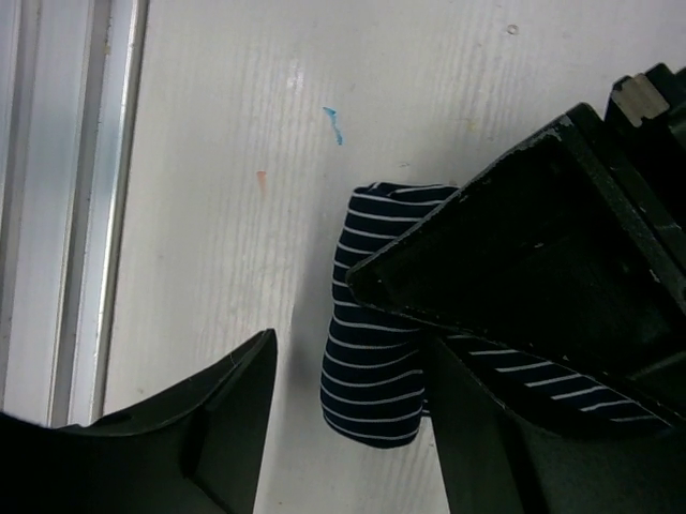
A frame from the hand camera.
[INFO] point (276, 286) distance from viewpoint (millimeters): 175
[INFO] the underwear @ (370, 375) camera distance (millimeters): 146
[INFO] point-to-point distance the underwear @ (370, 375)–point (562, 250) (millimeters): 75
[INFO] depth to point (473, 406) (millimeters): 88
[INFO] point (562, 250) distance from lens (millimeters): 106
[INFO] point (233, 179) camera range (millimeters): 172
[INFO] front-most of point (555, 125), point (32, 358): point (555, 125)
